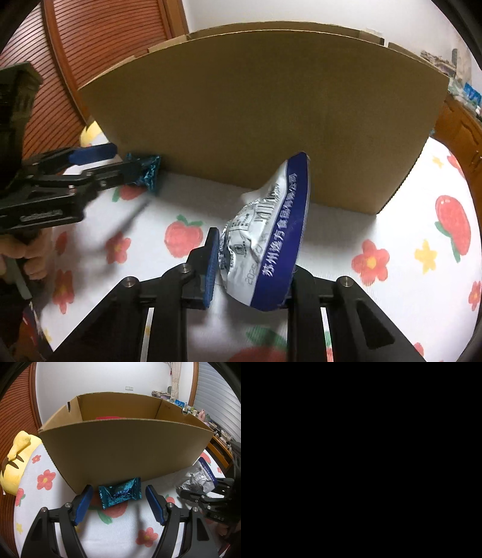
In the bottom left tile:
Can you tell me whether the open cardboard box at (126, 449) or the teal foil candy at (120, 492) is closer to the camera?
open cardboard box
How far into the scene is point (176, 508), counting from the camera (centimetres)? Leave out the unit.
6.7
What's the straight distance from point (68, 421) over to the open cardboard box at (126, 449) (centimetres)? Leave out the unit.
11.3
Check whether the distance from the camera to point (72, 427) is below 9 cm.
yes
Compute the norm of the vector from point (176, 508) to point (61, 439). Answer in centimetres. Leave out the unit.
11.8
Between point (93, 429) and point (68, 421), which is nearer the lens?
point (93, 429)
